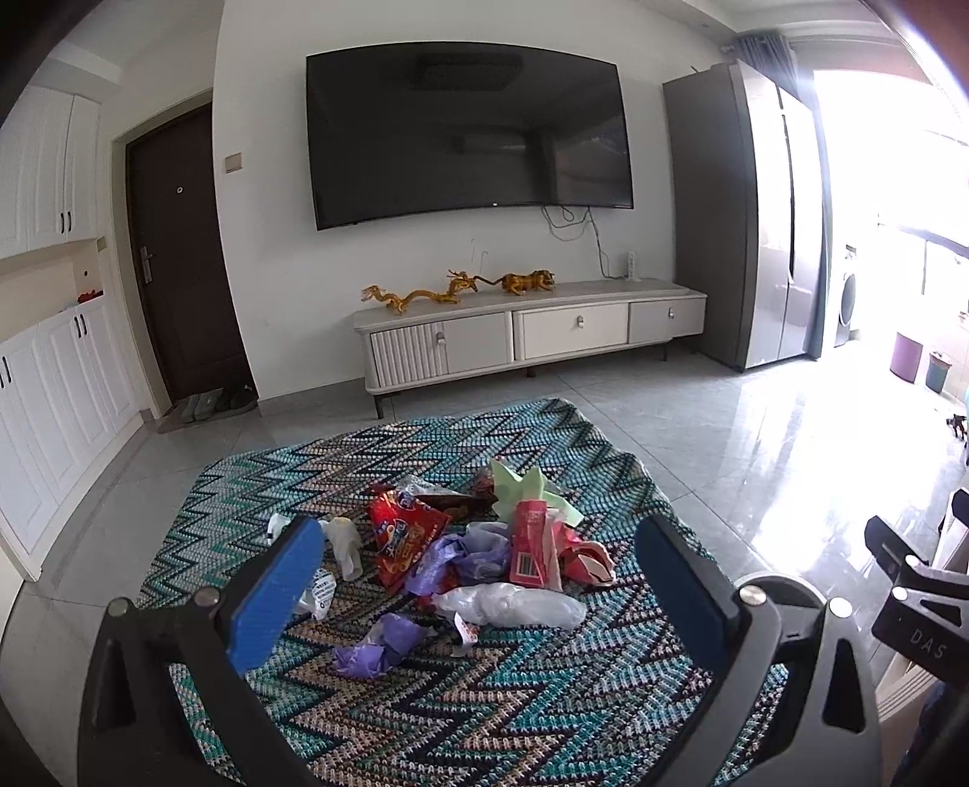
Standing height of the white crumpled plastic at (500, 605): 0.045 metres.
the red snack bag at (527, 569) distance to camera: 0.267 metres.
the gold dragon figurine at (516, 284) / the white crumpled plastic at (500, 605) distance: 1.539 metres.
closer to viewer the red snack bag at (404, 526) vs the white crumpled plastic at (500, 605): The white crumpled plastic.
